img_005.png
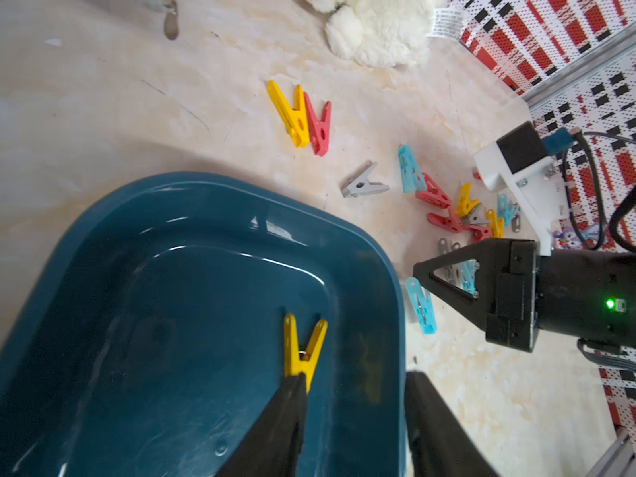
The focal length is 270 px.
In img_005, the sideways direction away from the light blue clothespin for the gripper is left.
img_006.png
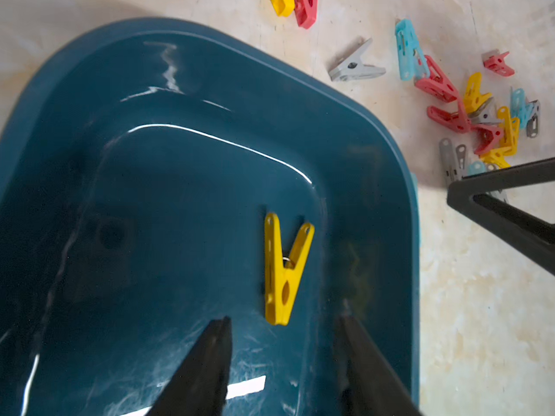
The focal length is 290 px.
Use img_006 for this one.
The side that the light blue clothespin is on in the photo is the right.
